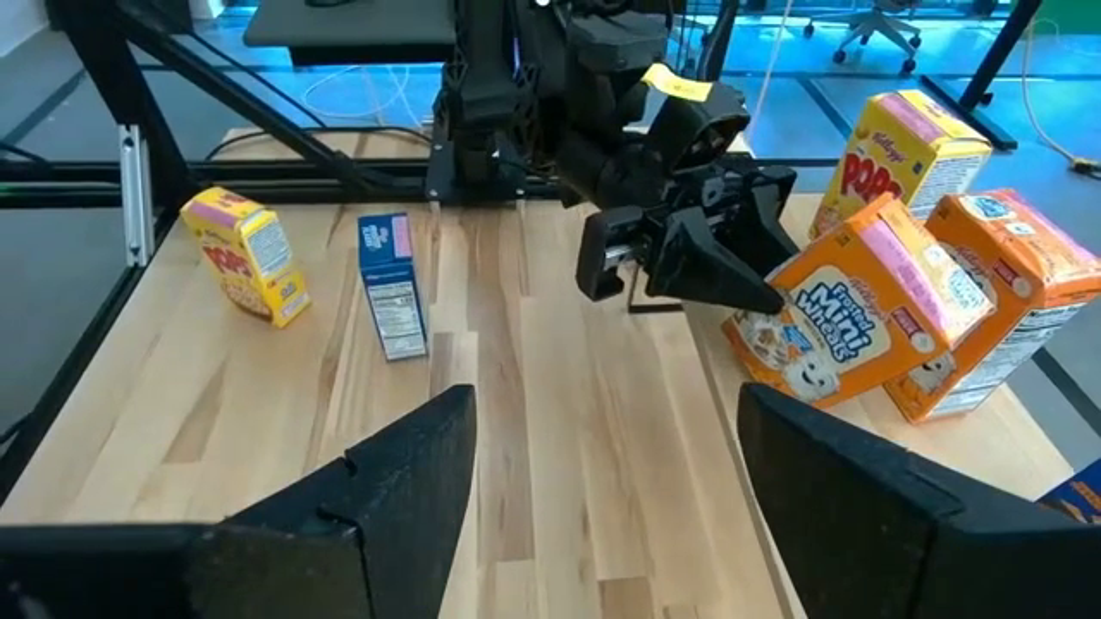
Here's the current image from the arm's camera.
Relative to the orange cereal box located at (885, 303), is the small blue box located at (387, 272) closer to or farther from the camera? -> Farther
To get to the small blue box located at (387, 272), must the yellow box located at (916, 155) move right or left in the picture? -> Left
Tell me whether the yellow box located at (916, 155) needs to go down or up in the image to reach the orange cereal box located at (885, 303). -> Down
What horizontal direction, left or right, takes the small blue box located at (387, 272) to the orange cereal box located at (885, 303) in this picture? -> Right
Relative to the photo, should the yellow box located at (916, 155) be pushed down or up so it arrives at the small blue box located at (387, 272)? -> Down
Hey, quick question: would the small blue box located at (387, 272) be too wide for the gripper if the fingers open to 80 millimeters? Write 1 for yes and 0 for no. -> 0
